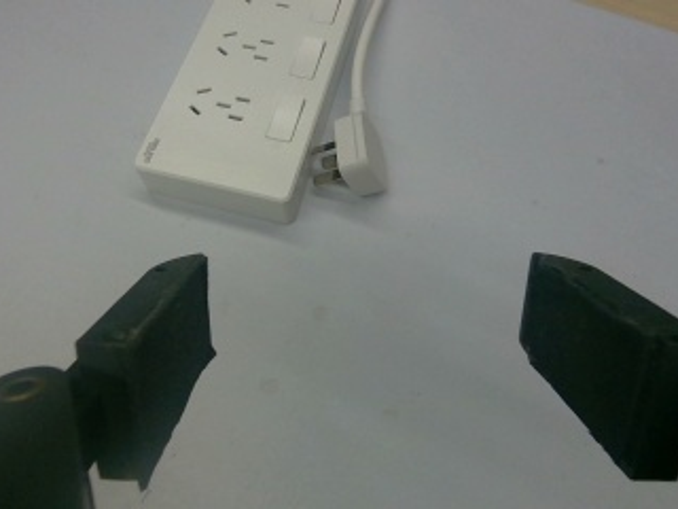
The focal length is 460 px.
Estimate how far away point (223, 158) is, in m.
0.239
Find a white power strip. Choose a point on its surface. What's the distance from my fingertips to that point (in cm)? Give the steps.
Where the fingertips would meet: at (359, 280), depth ≈ 11.2 cm
White power strip: at (223, 158), depth ≈ 23.9 cm
Ahead = object depth - fingertip depth = 23.9 - 11.2 = 12.7 cm
Right of the fingertips ≈ -6.1 cm
Down from the fingertips ≈ -5.6 cm
Distance = sqrt(ahead^2 + right^2 + down^2) = sqrt(12.7^2 + (-6.1)^2 + (-5.6)^2) = 15.2 cm
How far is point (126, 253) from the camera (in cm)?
24.6
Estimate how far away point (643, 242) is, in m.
0.244
